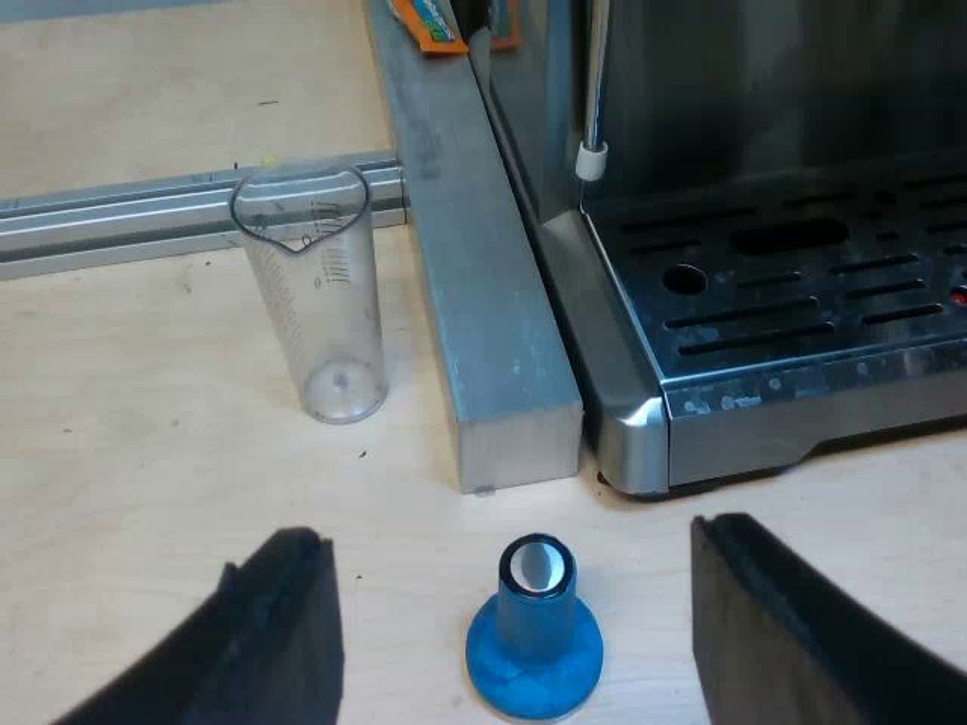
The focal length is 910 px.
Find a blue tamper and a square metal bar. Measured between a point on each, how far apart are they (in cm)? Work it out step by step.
Blue tamper: at (534, 632), depth ≈ 30.0 cm
Square metal bar: at (484, 287), depth ≈ 40.2 cm
Offset across the image ≈ 12.5 cm
Depth offset = 40.2 - 30.0 = 10.2 cm
Total distance = √(offset across the image² + depth offset²) = √(12.5² + 10.2²) = 16.1 cm
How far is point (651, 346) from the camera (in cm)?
37.0
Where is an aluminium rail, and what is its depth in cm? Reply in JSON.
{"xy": [136, 219], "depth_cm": 47.1}
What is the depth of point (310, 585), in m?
0.101
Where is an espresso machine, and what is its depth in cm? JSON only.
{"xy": [756, 287], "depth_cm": 39.2}
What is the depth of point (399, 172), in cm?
48.2
